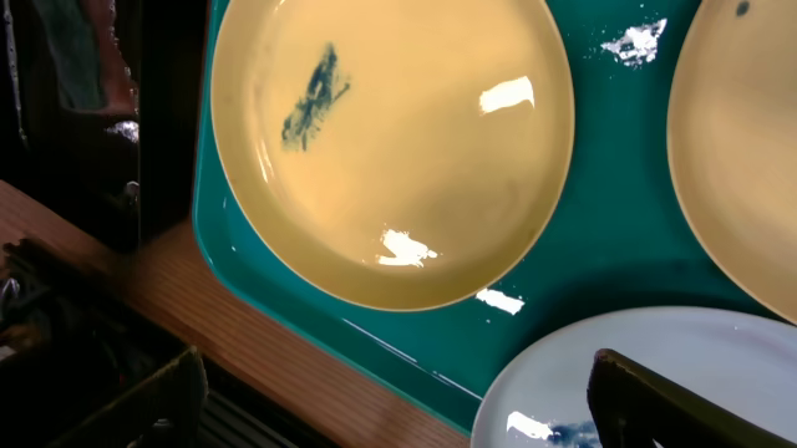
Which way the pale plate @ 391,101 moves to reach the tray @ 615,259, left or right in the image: right.
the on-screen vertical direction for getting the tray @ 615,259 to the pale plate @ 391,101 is up
